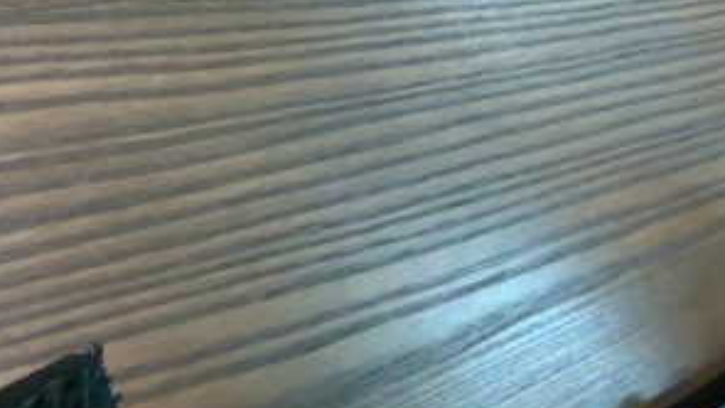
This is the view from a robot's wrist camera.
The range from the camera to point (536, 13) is 12 in.
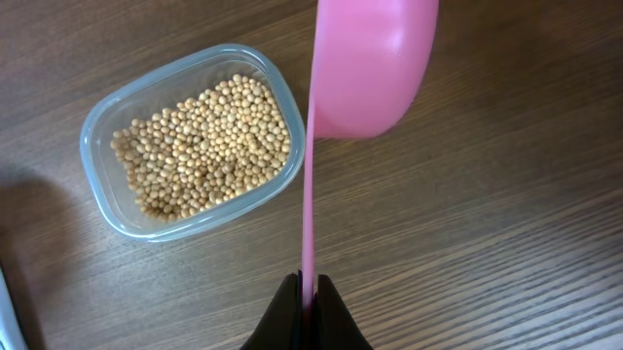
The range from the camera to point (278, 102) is 9 in.
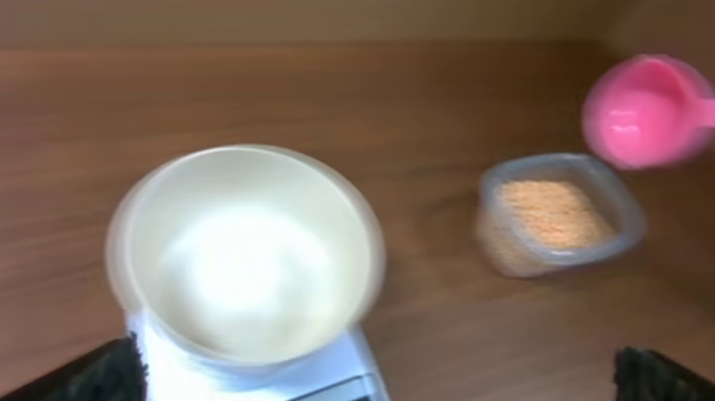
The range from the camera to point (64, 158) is 18 in.
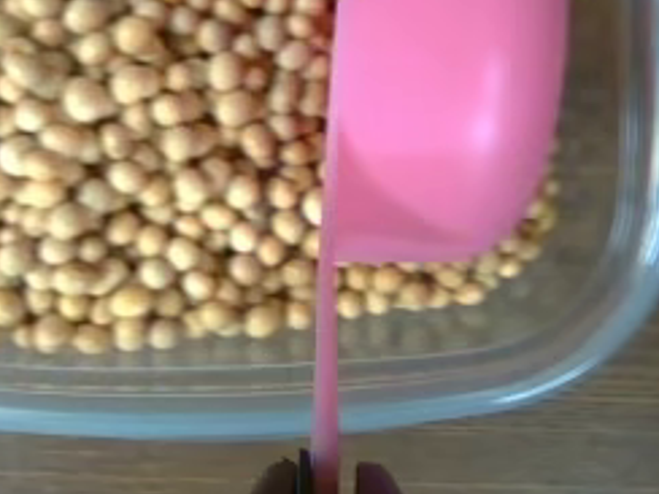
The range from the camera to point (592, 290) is 6 in.
